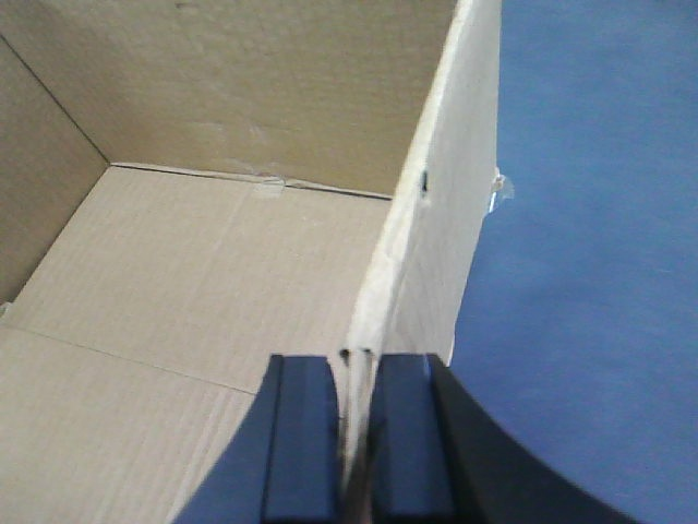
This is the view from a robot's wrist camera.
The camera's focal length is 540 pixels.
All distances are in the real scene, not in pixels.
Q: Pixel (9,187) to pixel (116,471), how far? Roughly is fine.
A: 20cm
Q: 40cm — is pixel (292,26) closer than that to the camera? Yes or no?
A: yes
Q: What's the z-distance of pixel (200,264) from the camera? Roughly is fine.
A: 36cm
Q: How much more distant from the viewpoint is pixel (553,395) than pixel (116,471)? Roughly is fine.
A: 15cm
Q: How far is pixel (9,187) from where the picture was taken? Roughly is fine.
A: 36cm
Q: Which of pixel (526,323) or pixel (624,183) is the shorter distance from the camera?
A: pixel (526,323)
